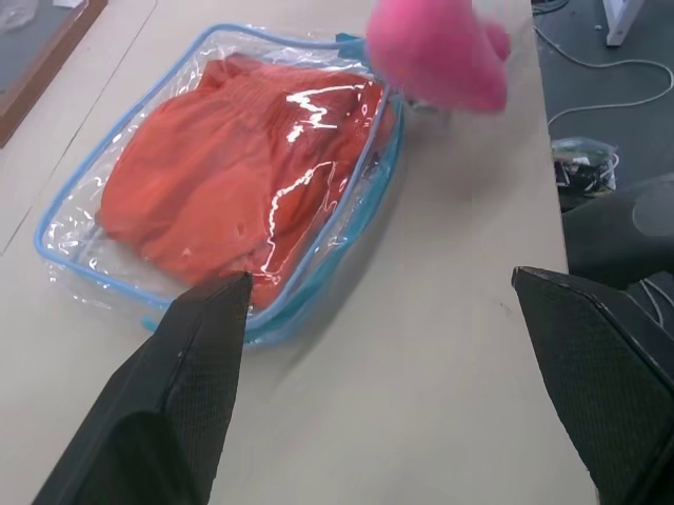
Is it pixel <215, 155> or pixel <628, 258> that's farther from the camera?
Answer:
Pixel <628, 258> is the more distant one.
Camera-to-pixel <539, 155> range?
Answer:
Estimated at 28.4 centimeters.
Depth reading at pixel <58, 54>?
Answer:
I'd say 46.9 centimeters.
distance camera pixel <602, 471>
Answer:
Somewhere near 6.9 centimeters.
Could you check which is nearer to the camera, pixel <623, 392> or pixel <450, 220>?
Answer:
Looks like pixel <623, 392>.
